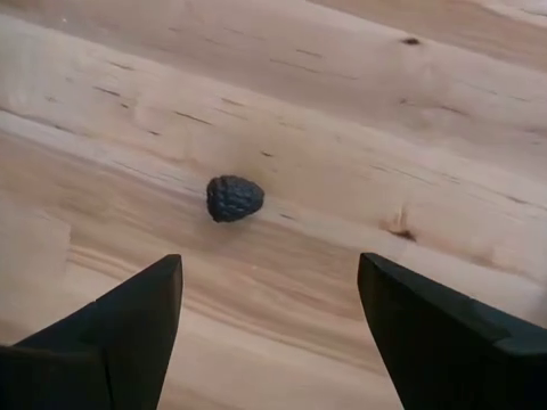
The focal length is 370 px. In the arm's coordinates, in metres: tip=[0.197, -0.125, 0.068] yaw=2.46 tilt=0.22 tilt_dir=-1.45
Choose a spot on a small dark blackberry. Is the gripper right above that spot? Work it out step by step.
Small dark blackberry: at (236, 195)
Going straight down, the gripper lands at: (285, 209)
Offset right in the image ≈ -0.022 m
Offset up in the image ≈ 0.009 m
Image right, in the arm's axes = (cos(yaw), sin(yaw)) = (cos(2.46), sin(2.46)) = (-0.777, 0.630)
Image up, in the arm's axes = (-sin(yaw), cos(yaw)) = (-0.630, -0.777)
Move = offset right × image right + offset up × image up = -0.022 × (-0.777, 0.630) + 0.009 × (-0.630, -0.777) = (0.011, -0.021) m
Target = tip + move = (0.197, -0.125) + (0.011, -0.021) = (0.208, -0.146) m
Distance to move = √(0.011² + (-0.021)²) = 0.024 m
Lined up (within 0.02 m)? 0.024 ≥ 0.02, so no
